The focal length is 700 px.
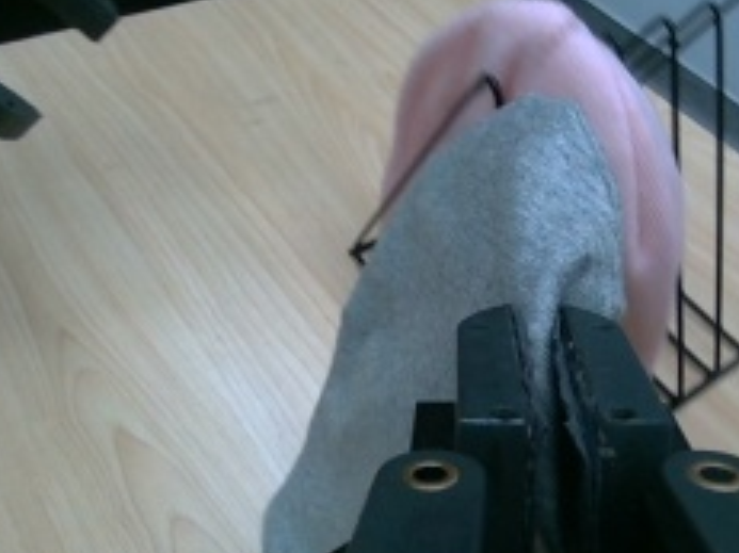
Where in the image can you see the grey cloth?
(487, 238)

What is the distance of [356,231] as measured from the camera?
446 mm

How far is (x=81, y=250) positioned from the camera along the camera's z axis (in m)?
0.433

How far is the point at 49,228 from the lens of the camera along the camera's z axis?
445mm

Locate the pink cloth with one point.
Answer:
[590,94]

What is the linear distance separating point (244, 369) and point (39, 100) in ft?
0.902

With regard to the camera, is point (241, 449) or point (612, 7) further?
point (612, 7)

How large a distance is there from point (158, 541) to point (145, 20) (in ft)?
1.418

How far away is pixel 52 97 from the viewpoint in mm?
528

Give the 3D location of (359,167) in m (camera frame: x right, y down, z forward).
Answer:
(-0.005, -0.074, 0.486)

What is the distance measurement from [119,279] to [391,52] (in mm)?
291

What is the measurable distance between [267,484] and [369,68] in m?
0.352

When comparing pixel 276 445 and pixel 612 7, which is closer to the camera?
pixel 276 445

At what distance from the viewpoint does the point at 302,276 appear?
16.57 inches

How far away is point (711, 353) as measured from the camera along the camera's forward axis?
384 mm

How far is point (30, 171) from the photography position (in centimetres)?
47.8

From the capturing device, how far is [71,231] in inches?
17.46

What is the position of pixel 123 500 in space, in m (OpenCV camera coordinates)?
(-0.111, 0.103, 0.331)

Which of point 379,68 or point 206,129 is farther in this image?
point 379,68
